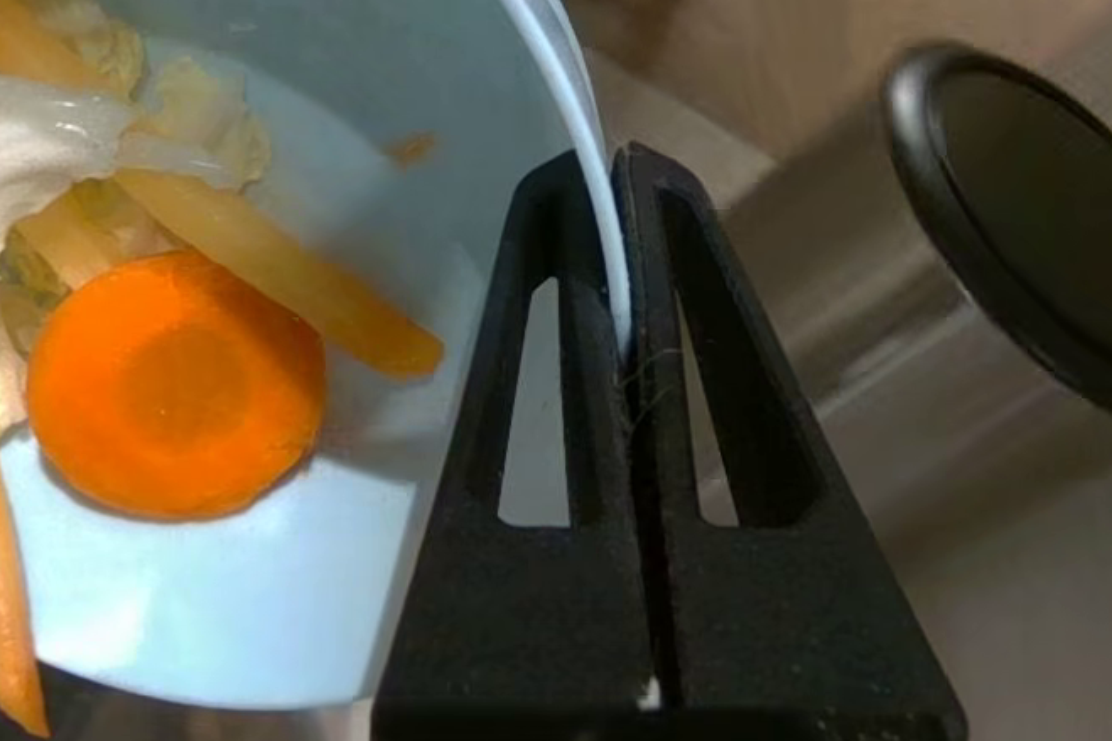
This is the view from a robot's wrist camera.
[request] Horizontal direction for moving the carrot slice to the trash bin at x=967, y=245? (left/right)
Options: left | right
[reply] right
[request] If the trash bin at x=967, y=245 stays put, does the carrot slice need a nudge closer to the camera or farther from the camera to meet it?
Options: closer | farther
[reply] farther
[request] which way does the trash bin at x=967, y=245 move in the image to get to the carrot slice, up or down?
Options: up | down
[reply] down
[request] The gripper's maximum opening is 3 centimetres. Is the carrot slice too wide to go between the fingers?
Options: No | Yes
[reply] Yes
